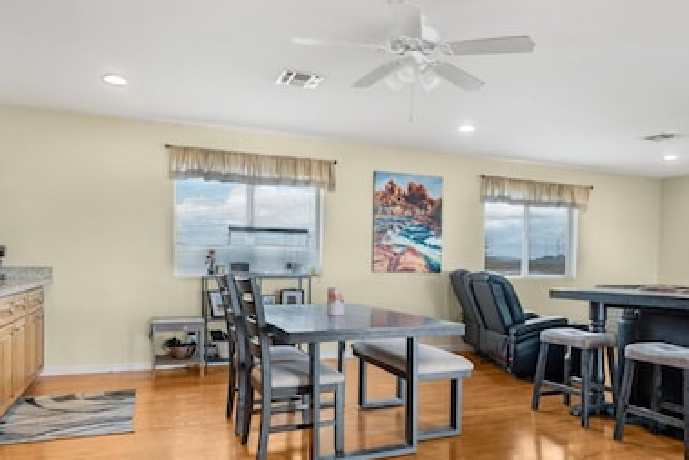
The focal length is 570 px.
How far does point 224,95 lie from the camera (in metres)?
4.84

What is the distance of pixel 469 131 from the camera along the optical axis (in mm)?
5744

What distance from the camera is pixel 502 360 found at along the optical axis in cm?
543

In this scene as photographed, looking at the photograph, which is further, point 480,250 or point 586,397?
point 480,250

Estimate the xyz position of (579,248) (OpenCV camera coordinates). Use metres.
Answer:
(3.24, 0.25, 7.57)

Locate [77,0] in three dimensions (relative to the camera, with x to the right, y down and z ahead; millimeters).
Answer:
(-1367, -1178, 3229)

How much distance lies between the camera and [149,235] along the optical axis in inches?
228

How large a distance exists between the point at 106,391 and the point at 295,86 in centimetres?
286

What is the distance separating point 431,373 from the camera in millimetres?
3248

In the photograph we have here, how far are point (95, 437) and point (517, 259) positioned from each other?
537 centimetres

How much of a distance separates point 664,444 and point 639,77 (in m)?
2.48

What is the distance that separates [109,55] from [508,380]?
4134 mm

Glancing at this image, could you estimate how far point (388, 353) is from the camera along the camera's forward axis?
142 inches

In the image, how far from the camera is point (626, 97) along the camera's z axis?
14.3 feet

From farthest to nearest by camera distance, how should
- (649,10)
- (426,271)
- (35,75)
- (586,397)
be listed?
(426,271), (35,75), (586,397), (649,10)

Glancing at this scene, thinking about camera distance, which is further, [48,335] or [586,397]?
[48,335]

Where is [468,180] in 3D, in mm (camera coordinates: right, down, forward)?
(1541, -594, 6974)

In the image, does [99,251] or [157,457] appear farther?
[99,251]

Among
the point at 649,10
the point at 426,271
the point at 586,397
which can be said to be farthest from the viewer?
the point at 426,271

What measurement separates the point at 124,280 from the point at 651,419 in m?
4.68

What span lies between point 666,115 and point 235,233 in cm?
425

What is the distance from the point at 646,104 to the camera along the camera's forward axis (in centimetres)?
452

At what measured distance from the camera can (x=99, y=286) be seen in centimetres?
562
